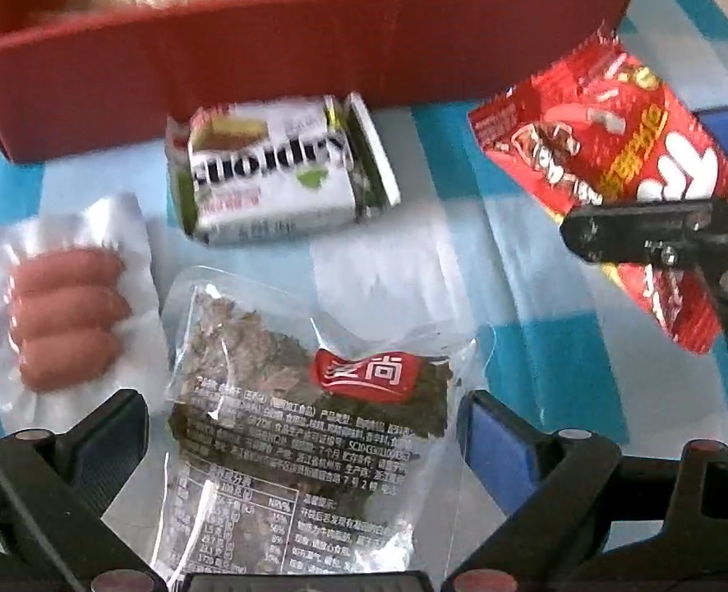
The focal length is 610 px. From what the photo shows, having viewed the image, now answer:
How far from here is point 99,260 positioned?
210mm

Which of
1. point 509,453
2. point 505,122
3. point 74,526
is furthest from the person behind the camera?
point 505,122

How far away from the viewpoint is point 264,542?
13.4 cm

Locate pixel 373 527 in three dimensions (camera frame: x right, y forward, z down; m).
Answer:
(0.003, 0.135, 0.053)

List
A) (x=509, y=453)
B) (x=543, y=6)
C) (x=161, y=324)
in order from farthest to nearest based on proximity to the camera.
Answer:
(x=543, y=6) → (x=161, y=324) → (x=509, y=453)

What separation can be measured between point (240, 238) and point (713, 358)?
0.206 meters

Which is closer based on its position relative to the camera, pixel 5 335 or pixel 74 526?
pixel 74 526

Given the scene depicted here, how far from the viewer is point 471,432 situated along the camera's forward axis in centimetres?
13.8

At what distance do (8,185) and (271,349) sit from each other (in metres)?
0.168

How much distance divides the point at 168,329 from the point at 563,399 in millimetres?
149

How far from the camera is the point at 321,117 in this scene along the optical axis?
0.799 ft

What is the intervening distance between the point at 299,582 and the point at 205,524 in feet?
0.273

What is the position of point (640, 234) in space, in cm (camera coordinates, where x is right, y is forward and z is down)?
(7.5, 15.3, -1.5)

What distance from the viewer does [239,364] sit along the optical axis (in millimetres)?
146

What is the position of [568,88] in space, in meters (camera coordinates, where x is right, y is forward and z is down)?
(0.067, 0.184, -0.066)

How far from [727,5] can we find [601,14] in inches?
35.35

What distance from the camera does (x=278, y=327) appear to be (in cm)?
15.0

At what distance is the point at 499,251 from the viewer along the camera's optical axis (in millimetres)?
246

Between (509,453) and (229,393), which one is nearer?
(509,453)

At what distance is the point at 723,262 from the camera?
128 mm

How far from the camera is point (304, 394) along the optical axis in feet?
0.461

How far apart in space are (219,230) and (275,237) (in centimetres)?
2.4

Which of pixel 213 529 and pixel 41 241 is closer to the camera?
pixel 213 529
